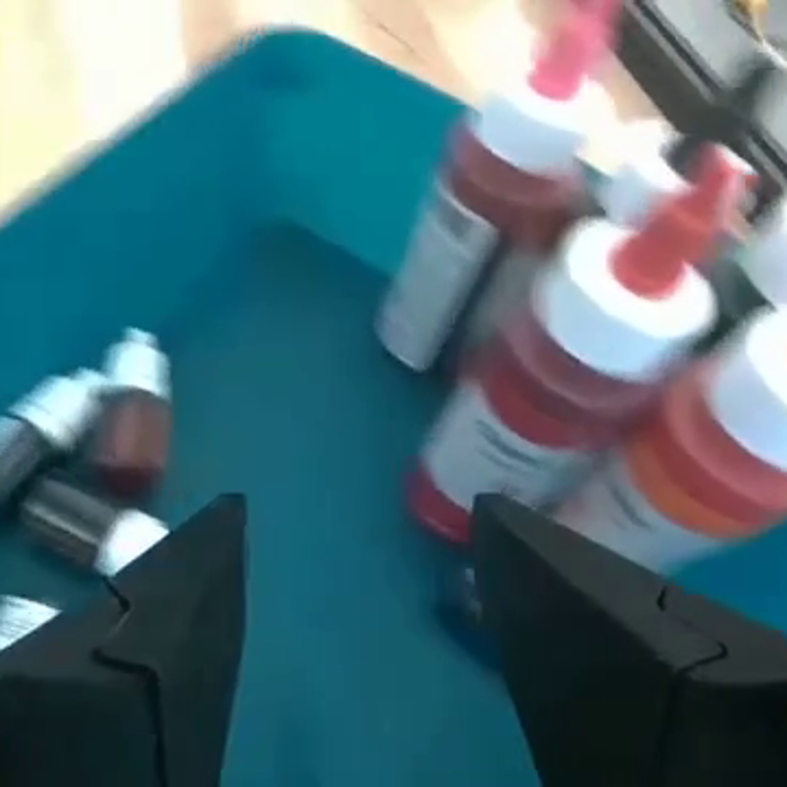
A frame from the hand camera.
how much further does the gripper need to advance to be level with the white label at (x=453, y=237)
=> Looks like 0.094 m.
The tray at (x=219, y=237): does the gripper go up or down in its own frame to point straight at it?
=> It's up.
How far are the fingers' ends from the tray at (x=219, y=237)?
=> 0.155 m in a straight line.
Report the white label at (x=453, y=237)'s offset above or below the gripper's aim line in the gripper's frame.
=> 0.030 m up in the tool frame.
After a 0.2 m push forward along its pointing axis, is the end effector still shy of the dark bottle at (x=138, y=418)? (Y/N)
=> N.
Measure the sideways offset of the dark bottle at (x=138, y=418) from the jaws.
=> Best guess: 0.052 m to the left.
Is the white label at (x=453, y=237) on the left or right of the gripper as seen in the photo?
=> right
